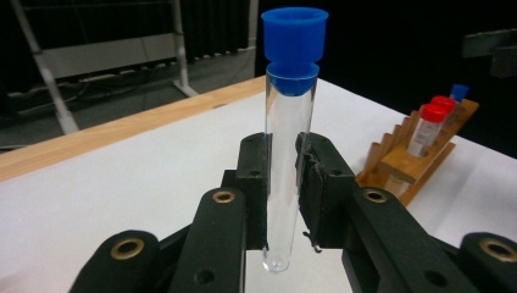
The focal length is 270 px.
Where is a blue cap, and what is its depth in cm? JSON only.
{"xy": [295, 25], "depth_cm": 5.3}
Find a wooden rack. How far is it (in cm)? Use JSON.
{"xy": [392, 165], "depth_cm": 25.2}
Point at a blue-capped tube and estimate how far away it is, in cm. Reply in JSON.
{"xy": [289, 77], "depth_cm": 6.0}
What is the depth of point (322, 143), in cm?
9.4
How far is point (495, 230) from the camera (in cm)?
30.4
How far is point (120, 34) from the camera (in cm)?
173.8
